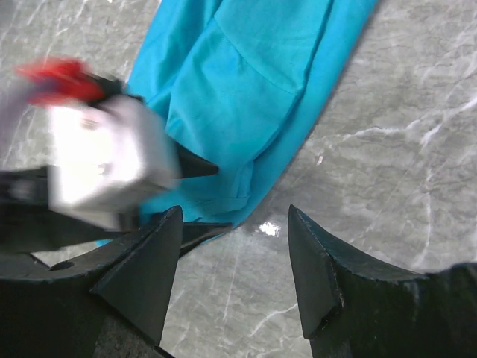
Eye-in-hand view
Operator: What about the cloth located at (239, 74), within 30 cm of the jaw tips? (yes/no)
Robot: Yes
